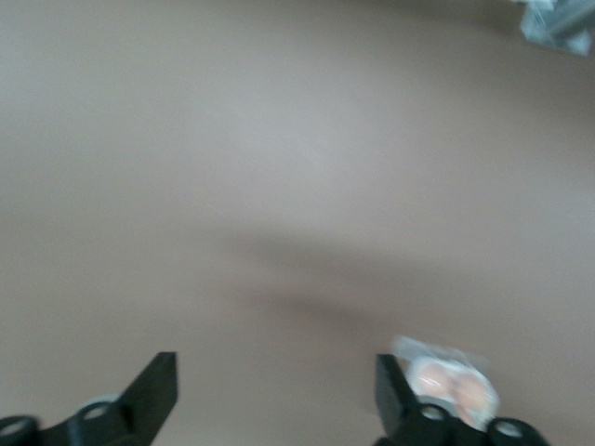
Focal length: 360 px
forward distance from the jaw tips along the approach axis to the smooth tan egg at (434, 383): 28.4 cm
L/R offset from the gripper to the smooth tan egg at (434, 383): 18.3 cm right
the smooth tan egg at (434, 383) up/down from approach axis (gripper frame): 16.5 cm down
